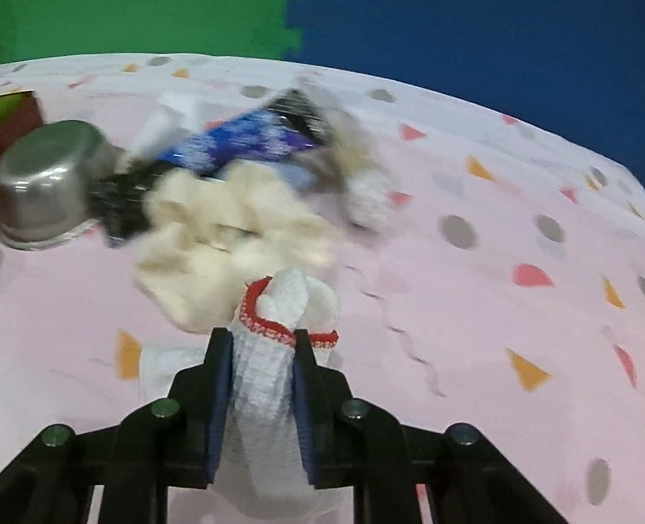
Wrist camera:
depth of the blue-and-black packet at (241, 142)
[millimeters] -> 204 mm
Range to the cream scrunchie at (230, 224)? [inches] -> 6.6 in
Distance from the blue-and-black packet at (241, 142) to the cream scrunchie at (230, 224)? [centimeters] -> 6.5 cm
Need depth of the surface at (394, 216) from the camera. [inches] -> 9.9 in
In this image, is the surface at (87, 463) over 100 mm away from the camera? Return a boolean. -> false
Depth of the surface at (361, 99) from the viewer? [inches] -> 14.1 in
